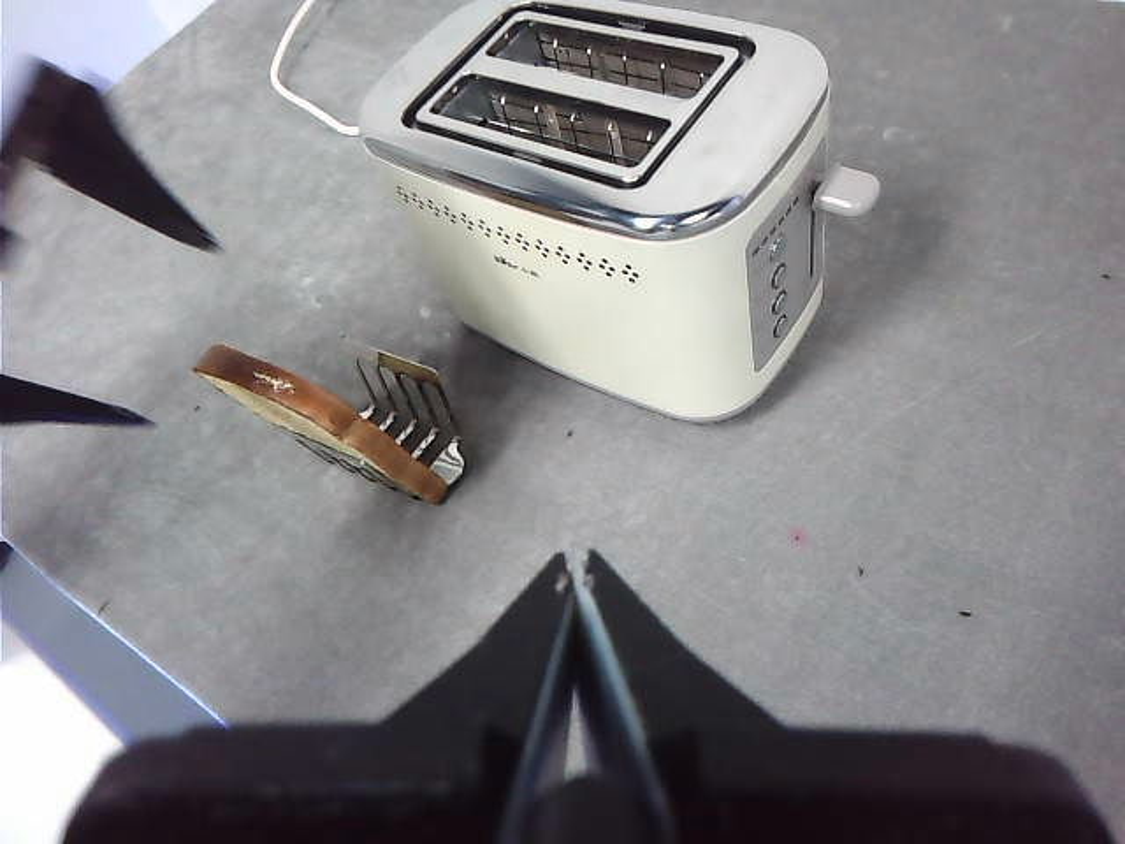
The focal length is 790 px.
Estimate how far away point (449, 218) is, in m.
0.446
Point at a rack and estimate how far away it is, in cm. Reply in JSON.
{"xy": [413, 412], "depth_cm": 54.8}
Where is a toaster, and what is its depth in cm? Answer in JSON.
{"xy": [598, 229], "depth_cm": 37.4}
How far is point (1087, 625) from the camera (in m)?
0.394
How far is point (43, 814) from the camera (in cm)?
46.2
